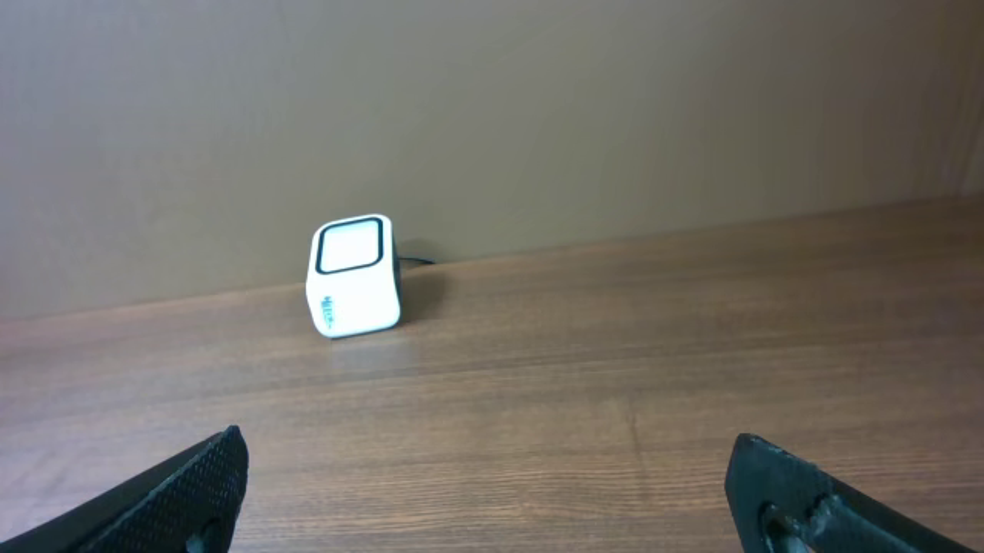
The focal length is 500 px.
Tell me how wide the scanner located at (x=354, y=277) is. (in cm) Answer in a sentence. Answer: The real-world width of the scanner located at (x=354, y=277) is close to 9.4 cm.
